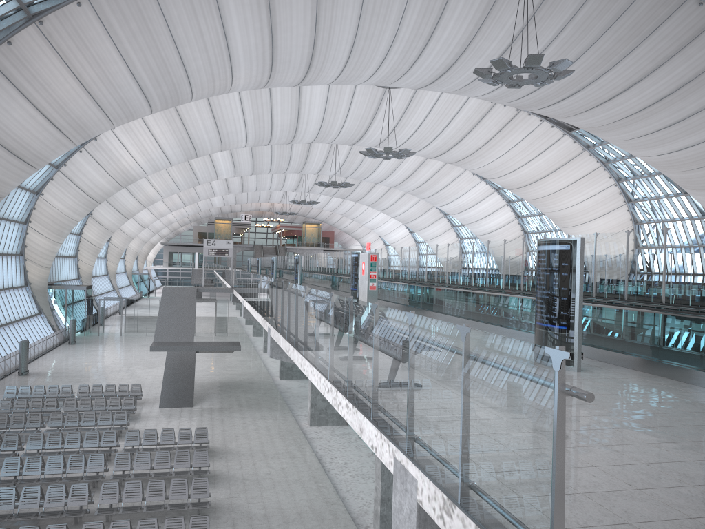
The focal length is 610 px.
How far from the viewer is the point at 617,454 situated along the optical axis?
4.70 metres

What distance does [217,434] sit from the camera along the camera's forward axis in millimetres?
22475

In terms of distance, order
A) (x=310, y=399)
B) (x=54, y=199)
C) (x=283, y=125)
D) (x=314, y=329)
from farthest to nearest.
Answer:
(x=283, y=125)
(x=54, y=199)
(x=310, y=399)
(x=314, y=329)

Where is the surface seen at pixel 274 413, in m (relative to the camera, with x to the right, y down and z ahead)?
(-3.32, 6.33, 25.91)

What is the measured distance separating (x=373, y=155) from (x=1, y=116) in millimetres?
24081

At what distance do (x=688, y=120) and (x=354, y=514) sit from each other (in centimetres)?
2996

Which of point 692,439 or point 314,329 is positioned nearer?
point 692,439

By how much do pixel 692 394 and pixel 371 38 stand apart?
25340 millimetres

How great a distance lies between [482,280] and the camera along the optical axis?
17.5 meters

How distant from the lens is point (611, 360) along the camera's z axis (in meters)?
9.36

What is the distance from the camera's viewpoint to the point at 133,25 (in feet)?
80.7

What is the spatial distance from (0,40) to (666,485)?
25.9 m

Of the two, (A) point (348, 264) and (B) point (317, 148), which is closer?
(A) point (348, 264)

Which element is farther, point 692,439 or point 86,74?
point 86,74

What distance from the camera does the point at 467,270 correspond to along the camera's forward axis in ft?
60.7

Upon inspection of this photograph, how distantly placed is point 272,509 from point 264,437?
6664 millimetres

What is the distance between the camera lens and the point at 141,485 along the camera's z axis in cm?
1512

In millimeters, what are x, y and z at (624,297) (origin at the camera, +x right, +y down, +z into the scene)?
(5134, 631, 11542)

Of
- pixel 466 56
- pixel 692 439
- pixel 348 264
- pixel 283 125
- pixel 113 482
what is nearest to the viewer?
pixel 692 439

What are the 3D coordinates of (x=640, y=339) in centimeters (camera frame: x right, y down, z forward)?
(420, 110, 890)

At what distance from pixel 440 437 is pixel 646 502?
1.30 m

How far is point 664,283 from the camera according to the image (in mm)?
10511

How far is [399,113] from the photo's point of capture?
46.8 meters
